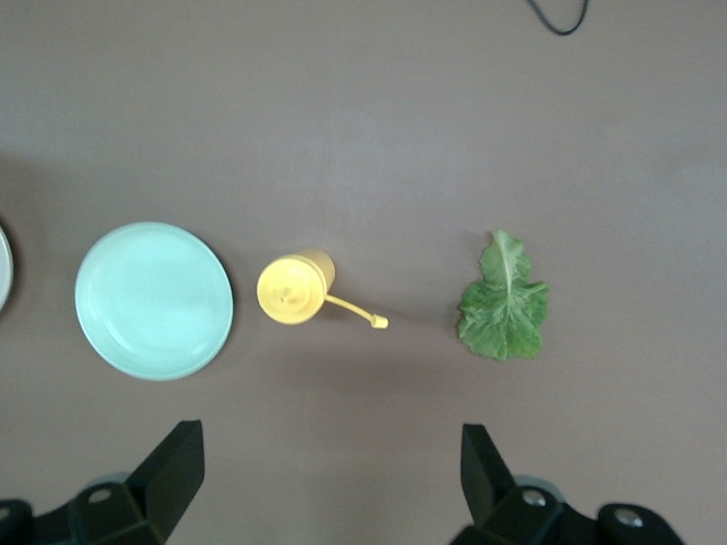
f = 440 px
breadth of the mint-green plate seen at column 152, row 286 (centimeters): 19.7
